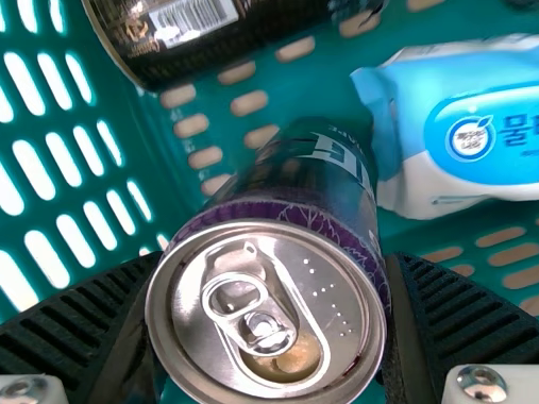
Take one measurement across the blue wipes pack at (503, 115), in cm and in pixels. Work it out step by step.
Real size ≈ 7.1 cm
Opposite edges: (498, 39), (509, 199)
Size in pixels = √((509 - 498)² + (199 - 39)²) = 160 px
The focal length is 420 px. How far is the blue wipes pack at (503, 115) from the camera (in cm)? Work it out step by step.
Depth = focal length × real size / size in pixels = 420 × 7.1 / 160 = 18.6 cm
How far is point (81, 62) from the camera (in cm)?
20.6
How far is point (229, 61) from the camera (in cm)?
18.3
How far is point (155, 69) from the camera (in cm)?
17.6
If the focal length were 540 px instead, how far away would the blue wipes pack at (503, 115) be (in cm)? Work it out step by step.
Depth = focal length × real size / size in pixels = 540 × 7.1 / 160 = 24.0 cm
